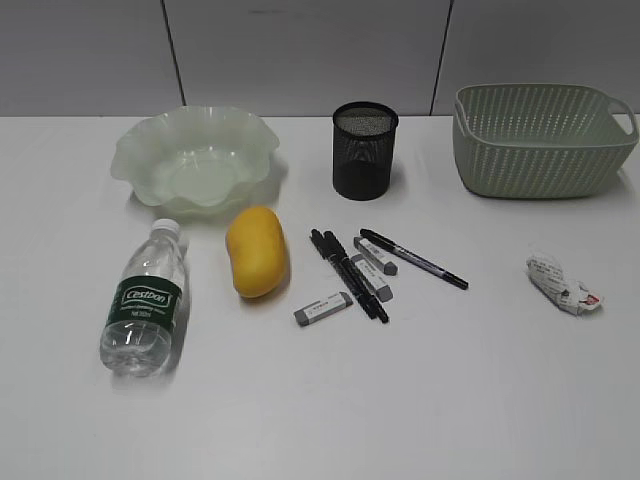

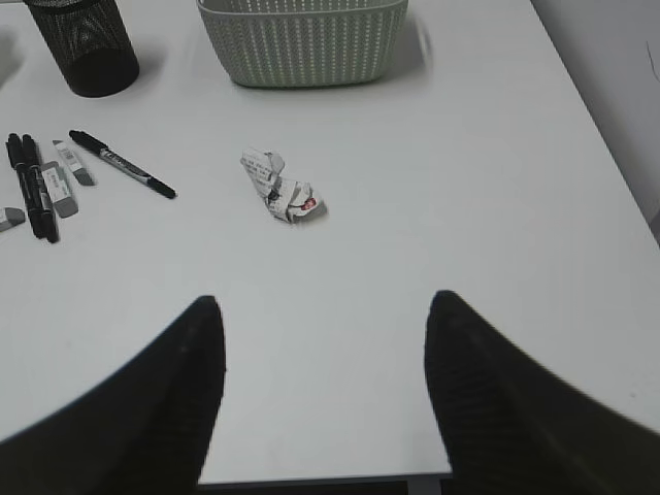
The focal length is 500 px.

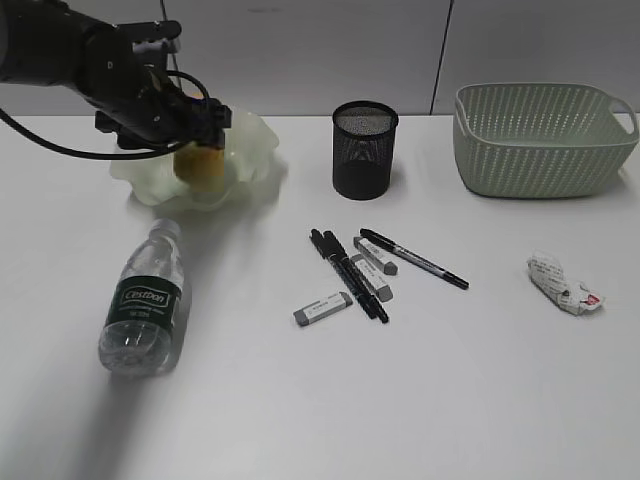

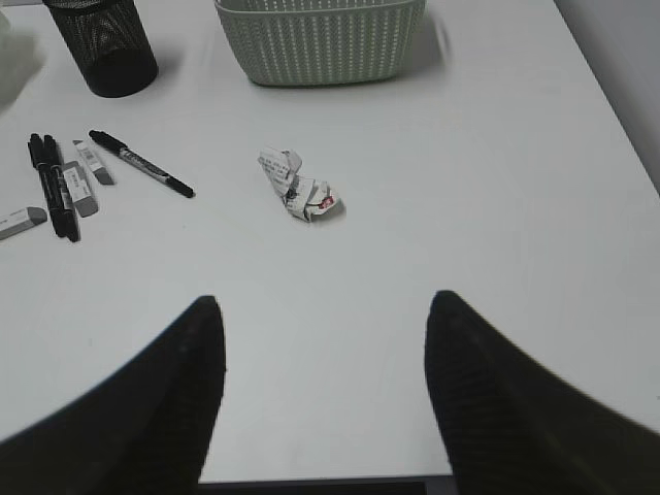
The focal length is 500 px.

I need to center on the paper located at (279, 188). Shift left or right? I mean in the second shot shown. Left, as far as I can tell.
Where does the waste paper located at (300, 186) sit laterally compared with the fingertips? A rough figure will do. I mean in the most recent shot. 17 mm to the left, more or less.
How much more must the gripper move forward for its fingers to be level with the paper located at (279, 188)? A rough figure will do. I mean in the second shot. The paper located at (279, 188): 299 mm.
